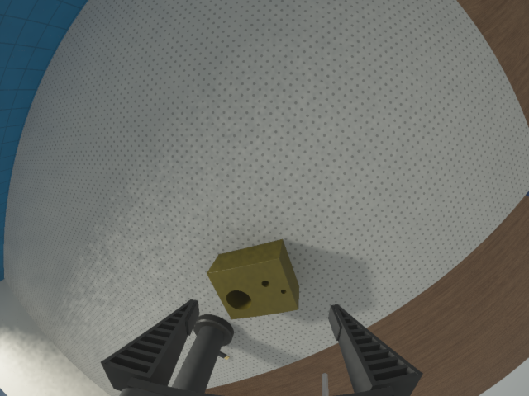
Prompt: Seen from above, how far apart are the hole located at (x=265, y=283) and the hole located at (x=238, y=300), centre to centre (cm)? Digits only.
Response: 5.8

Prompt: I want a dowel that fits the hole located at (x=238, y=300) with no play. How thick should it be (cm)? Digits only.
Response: 4.2

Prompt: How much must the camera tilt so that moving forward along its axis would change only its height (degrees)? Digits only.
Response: 18

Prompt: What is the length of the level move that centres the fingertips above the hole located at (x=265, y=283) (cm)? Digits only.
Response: 10.1

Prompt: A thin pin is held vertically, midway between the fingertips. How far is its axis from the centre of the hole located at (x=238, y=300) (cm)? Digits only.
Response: 15.3

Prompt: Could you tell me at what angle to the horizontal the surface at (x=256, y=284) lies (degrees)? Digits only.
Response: 0

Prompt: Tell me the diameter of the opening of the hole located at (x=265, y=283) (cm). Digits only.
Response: 1.2

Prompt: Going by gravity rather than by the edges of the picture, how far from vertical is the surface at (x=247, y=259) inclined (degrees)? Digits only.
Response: 0

